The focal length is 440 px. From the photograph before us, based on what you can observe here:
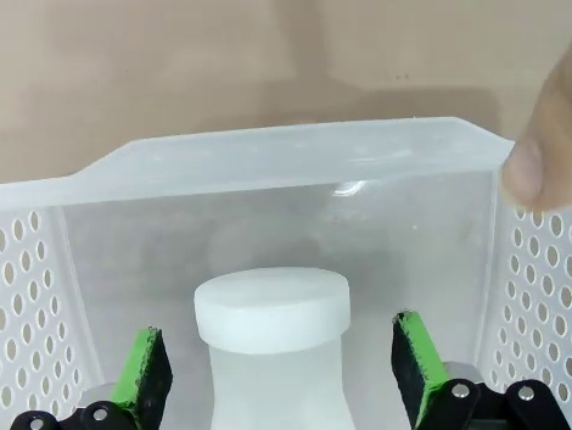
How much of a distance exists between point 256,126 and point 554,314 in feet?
0.437

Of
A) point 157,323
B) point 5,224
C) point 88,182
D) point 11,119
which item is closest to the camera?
point 88,182

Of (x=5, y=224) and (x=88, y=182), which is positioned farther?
(x=5, y=224)

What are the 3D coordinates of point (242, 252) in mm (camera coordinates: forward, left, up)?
(170, 17, -15)

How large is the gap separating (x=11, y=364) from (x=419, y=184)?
0.537 feet

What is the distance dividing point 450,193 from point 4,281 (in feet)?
0.554

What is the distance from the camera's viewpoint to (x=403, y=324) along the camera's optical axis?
0.133 meters

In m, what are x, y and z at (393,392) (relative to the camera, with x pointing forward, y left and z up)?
(0.194, -0.052, -0.084)

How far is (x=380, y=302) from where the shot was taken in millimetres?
180

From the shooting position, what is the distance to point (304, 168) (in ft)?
0.290

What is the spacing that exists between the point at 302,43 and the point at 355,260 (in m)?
0.086

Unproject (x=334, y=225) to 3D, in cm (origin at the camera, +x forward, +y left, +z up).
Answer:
(16.9, -1.9, -0.4)

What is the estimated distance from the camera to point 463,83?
159 millimetres

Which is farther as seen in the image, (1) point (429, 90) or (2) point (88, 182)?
(1) point (429, 90)

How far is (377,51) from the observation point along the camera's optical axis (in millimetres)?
153

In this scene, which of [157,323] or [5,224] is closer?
[5,224]

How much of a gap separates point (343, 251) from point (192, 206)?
0.061m

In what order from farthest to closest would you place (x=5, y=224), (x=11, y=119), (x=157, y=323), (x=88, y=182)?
(x=157, y=323) → (x=11, y=119) → (x=5, y=224) → (x=88, y=182)

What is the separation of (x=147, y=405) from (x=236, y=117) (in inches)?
3.99

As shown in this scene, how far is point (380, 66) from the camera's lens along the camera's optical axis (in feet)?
0.508

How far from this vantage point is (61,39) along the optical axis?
0.141 m

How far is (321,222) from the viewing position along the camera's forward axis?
6.64 inches

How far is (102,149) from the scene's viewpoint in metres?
0.155
